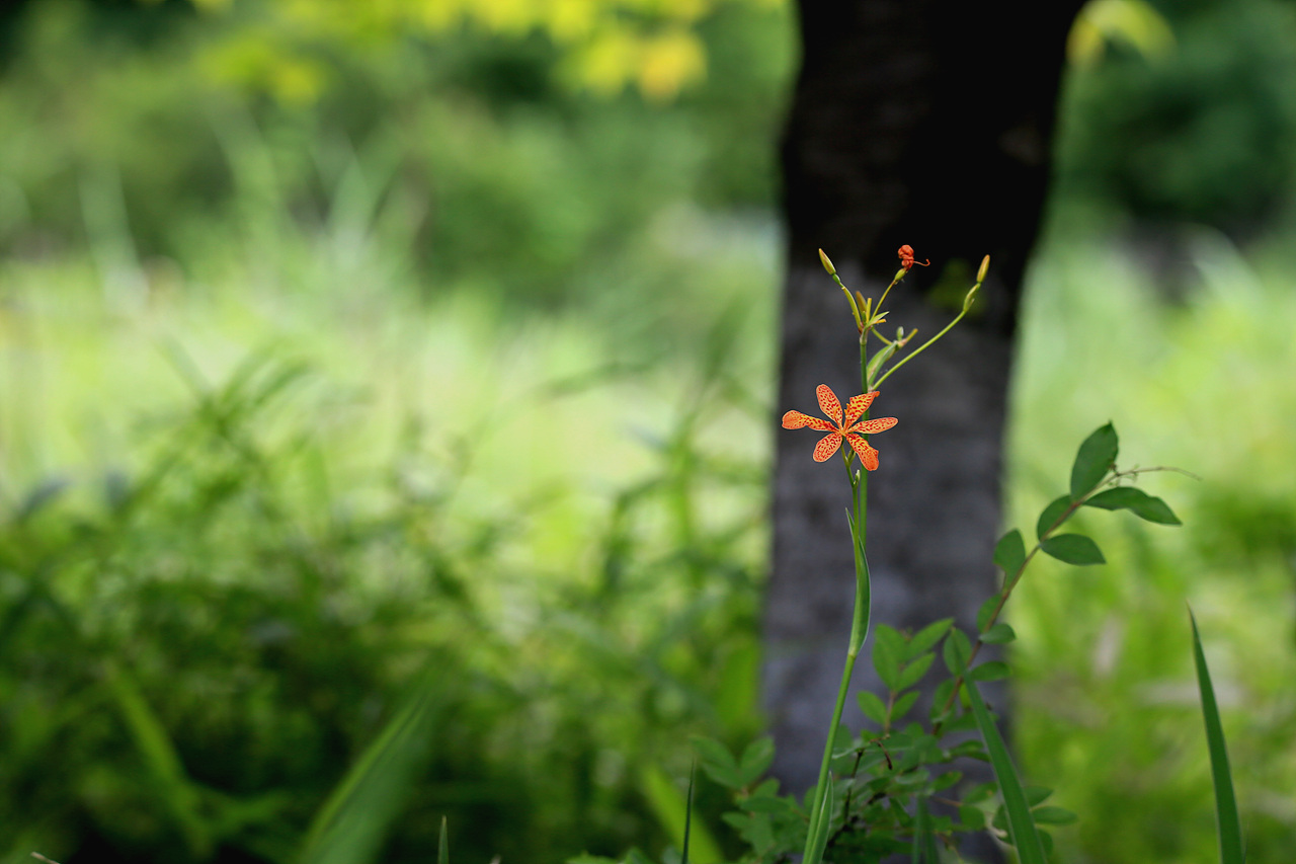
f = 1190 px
Q: What is the distance between the camera and the small green leaflet at x=1135, y=504? Roughly is fine.
A: around 575 mm
Q: What would a ruler say the small green leaflet at x=1135, y=504 is, lengthwise? Roughly is fine.
A: around 45 mm
Q: How much is the distance from the green stem at x=853, y=634 to the small green leaflet at x=1135, y=504? Roughly is fine.
A: around 183 mm
Q: Grasp planning: width of the green stem at x=853, y=634? Roughly is fine.
A: around 5 mm
